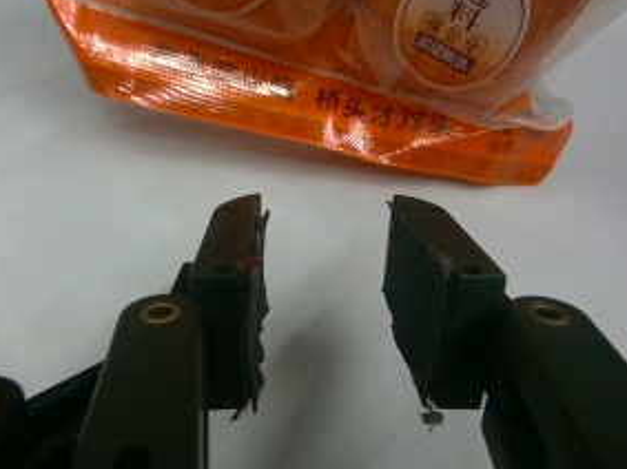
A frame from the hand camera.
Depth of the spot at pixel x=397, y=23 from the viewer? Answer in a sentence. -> From the look of it, the spot at pixel x=397, y=23 is 13.6 cm from the camera.
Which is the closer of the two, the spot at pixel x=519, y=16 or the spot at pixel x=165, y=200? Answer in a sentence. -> Looking at the spot at pixel x=519, y=16 and the spot at pixel x=165, y=200, the camera sits closer to the spot at pixel x=519, y=16.
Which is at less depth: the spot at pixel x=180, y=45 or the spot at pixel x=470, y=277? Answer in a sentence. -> In the depth comparison of the spot at pixel x=180, y=45 and the spot at pixel x=470, y=277, the closer one is the spot at pixel x=470, y=277.
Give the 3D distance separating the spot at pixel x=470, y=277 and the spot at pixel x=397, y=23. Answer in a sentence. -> distance from the spot at pixel x=470, y=277 to the spot at pixel x=397, y=23 is roughly 9.2 cm
